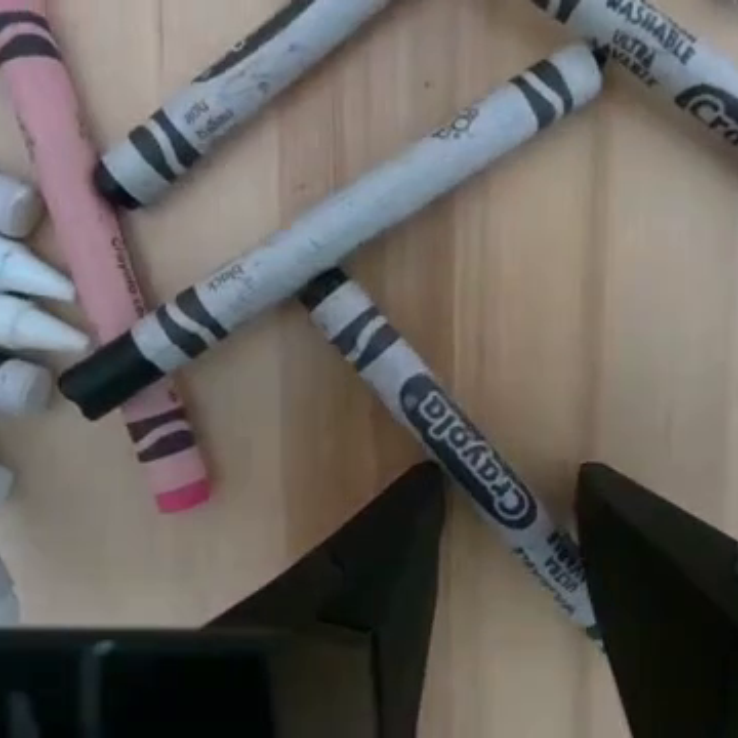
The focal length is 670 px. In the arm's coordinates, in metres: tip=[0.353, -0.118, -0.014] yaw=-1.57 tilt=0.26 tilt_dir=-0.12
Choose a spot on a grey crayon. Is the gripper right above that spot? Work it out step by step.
Grey crayon: pixel (671, 60)
Going straight down, the gripper lands at: (517, 484)
Gap right in the picture ~ 0.019 m
Gap up in the picture ~ 0.062 m
Picture right, in the arm's axes = (cos(yaw), sin(yaw)) = (cos(-1.57), sin(-1.57)) = (0.001, -1.000)
Picture up, in the arm's axes = (-sin(yaw), cos(yaw)) = (1.000, 0.001)
Move = gap right * picture right + gap up * picture up = 0.019 * (0.001, -1.000) + 0.062 * (1.000, 0.001) = (0.062, -0.019) m
Target = tip + move = (0.353, -0.118) + (0.062, -0.019) = (0.415, -0.137) m
Length of the move = sqrt(0.062**2 + (-0.019)**2) = 0.065 m
Lined up (within 0.02 m)? 0.065 >= 0.02, so no
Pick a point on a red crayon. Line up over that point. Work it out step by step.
Red crayon: pixel (175, 470)
Going straight down, the gripper lands at: (517, 484)
Gap right in the picture ~ -0.050 m
Gap up in the picture ~ 0.006 m
Picture right, in the arm's axes = (cos(yaw), sin(yaw)) = (cos(-1.57), sin(-1.57)) = (0.001, -1.000)
Picture up, in the arm's axes = (-sin(yaw), cos(yaw)) = (1.000, 0.001)
Move = gap right * picture right + gap up * picture up = -0.050 * (0.001, -1.000) + 0.006 * (1.000, 0.001) = (0.006, 0.050) m
Target = tip + move = (0.353, -0.118) + (0.006, 0.050) = (0.359, -0.068) m
Length of the move = sqrt(0.006**2 + 0.050**2) = 0.050 m
Lined up before moving (within 0.02 m)? 0.050 >= 0.02, so no
